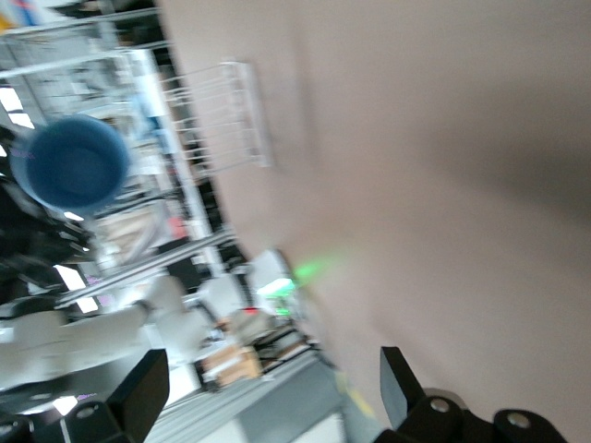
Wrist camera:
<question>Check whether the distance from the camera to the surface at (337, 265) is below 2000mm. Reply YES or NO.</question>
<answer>YES</answer>
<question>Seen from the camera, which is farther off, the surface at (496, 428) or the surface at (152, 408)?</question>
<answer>Seen from the camera, of the surface at (496, 428) and the surface at (152, 408) the further one is the surface at (152, 408).</answer>
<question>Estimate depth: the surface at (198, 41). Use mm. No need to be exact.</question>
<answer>From the lens, the surface at (198, 41) is about 994mm away.</answer>
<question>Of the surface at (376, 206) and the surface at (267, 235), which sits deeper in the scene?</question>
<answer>Comparing how far the surface at (376, 206) and the surface at (267, 235) are from the camera, the farther is the surface at (267, 235).</answer>
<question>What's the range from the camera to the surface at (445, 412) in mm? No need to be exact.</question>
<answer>The camera is separated from the surface at (445, 412) by 100mm.</answer>
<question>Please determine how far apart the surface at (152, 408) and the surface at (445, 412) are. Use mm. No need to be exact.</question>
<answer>The distance separating the surface at (152, 408) and the surface at (445, 412) is roughly 102mm.</answer>
